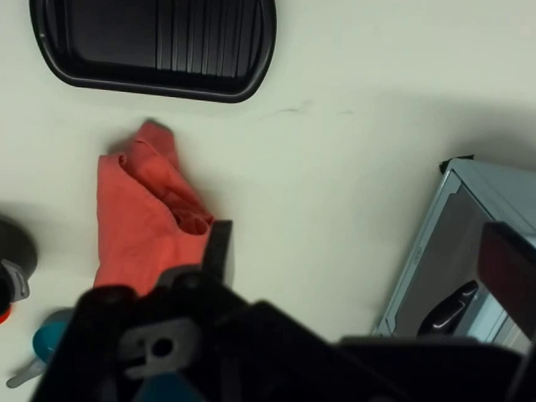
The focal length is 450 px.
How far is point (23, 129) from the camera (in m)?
0.56
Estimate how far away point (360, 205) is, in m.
0.62
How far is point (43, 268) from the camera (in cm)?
66.1
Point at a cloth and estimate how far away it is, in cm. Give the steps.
Pixel: (154, 217)
Opposite edges: (97, 206), (206, 210)
Size in the image = √((206 - 97)² + (210 - 206)²) = 109 px
Real size ≈ 13.3 cm
Depth = focal length × real size / size in the image = 450 × 13.3 / 109 = 54.9 cm
